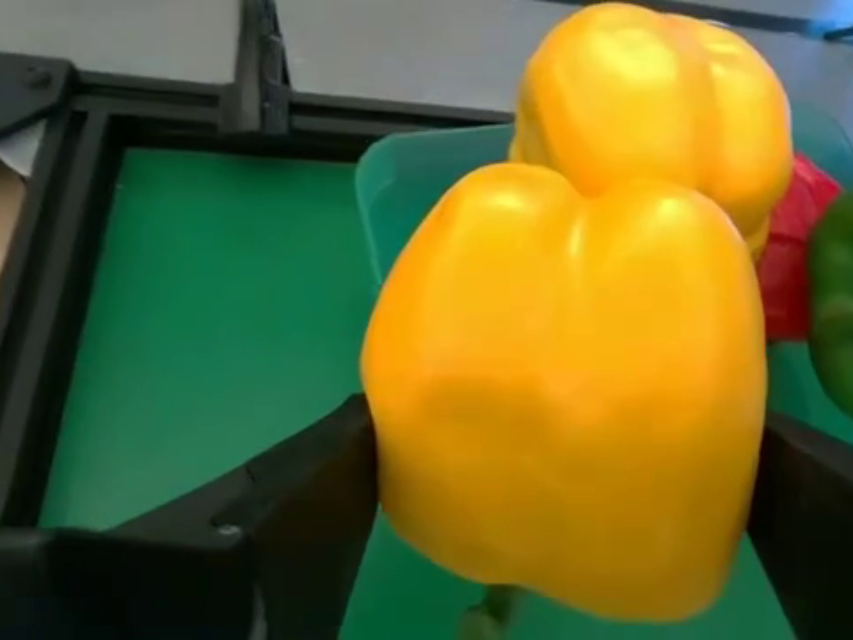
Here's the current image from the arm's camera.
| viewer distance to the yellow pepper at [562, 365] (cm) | 8.1 |
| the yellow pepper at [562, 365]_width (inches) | 2.5 |
